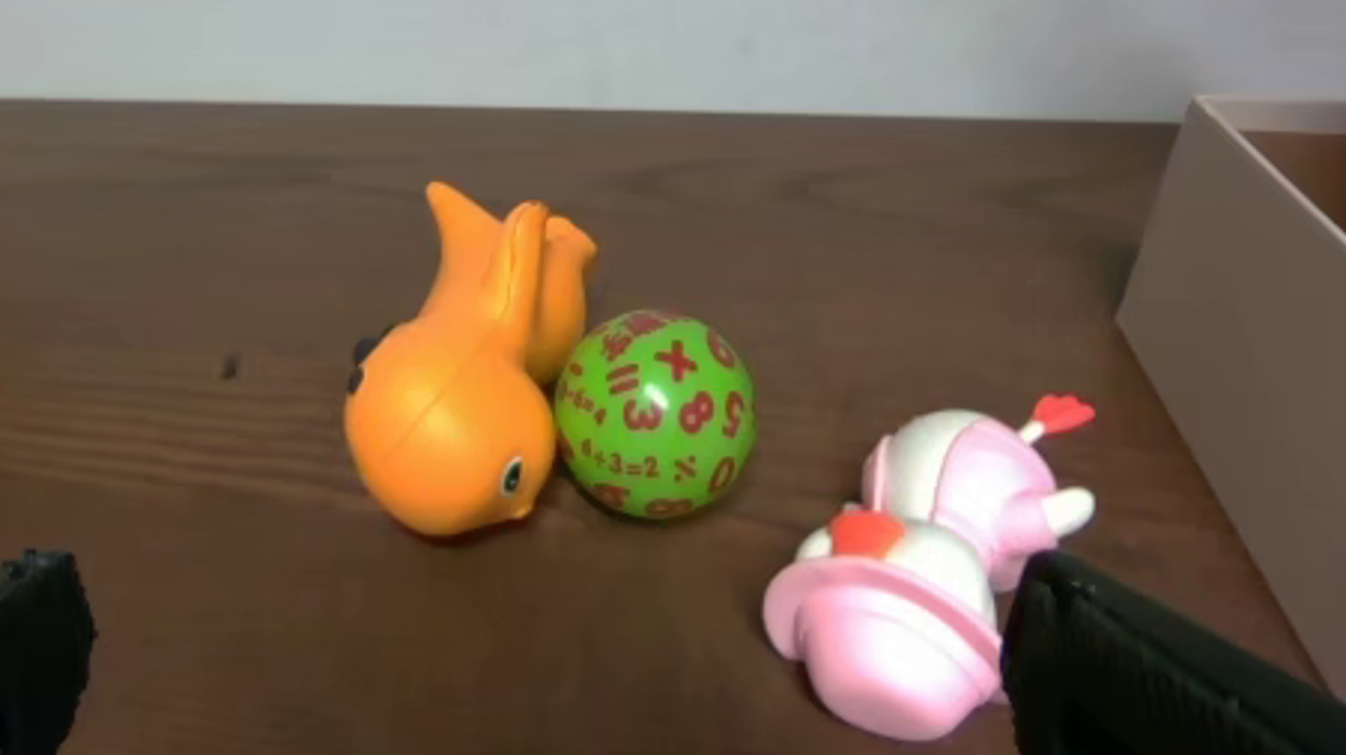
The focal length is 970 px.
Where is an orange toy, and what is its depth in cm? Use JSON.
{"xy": [446, 413], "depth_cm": 29.5}
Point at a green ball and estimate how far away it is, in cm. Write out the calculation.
Pixel: (652, 389)
Opposite edges: (655, 311), (655, 517)
Size in the image = 517 - 311 = 206 px
Physical size ~ 6.5 cm
Distance from the camera = focal length * physical size / size in the image = 970 * 6.5 / 206 = 30.6 cm
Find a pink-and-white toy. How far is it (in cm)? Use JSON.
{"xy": [875, 607], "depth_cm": 24.4}
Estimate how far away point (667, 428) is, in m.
0.295
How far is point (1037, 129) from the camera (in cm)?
58.4
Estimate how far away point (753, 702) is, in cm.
26.9
